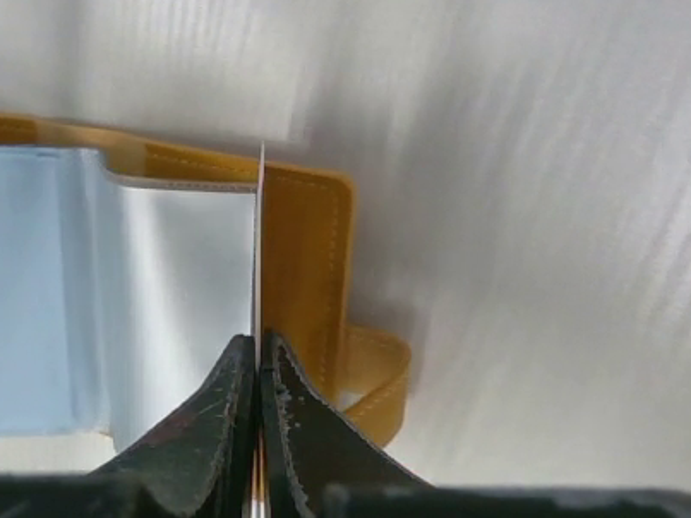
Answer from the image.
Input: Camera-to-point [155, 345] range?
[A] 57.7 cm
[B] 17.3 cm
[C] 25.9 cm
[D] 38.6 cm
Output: B
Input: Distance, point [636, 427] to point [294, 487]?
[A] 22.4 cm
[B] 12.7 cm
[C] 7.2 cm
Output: B
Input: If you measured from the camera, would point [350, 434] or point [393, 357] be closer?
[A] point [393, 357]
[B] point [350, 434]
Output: B
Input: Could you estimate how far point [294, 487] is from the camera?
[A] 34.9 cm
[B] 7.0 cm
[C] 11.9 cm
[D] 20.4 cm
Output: B
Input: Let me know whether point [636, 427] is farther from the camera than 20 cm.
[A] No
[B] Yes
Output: A
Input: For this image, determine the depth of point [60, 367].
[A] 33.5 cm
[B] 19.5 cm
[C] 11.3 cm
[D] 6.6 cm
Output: B
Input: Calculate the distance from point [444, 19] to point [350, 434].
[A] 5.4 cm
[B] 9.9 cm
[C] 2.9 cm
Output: B
